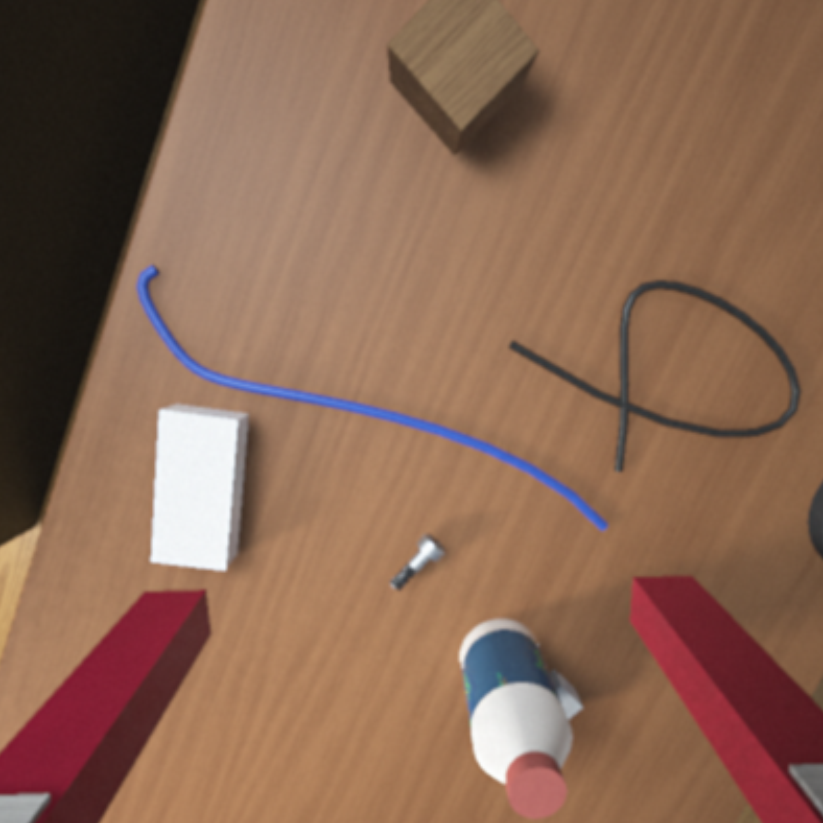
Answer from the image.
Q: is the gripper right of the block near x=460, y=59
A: No
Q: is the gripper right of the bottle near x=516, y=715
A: No
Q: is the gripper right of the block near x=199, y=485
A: Yes
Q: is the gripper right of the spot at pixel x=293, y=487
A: Yes
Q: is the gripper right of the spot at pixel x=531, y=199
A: No
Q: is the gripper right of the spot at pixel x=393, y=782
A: Yes
